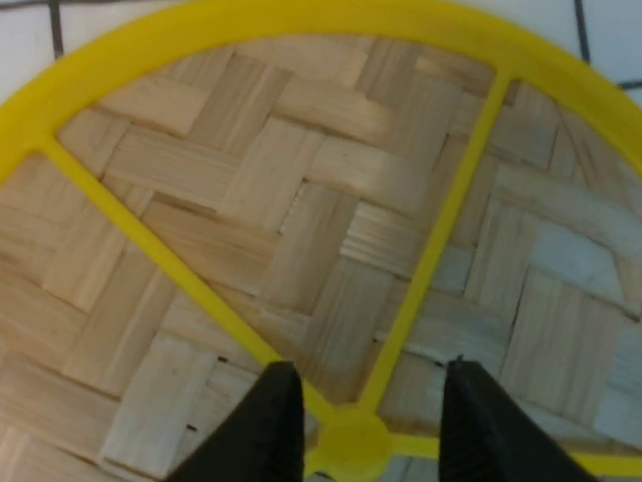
Prompt: Could you tell me how far apart point 262,119 and point 307,371 really are?
Response: 60 mm

Prompt: Point 131,179 — depth?
Response: 162 mm

Prompt: Who's closer to the camera, point 291,77 or point 330,360?
Response: Point 330,360

Prompt: Point 307,371 is how far from the camera?
Response: 144 mm

Prompt: camera to point 550,313 distance pls
Response: 154 mm

Prompt: How far does the camera sit from point 32,468?
Response: 149 mm

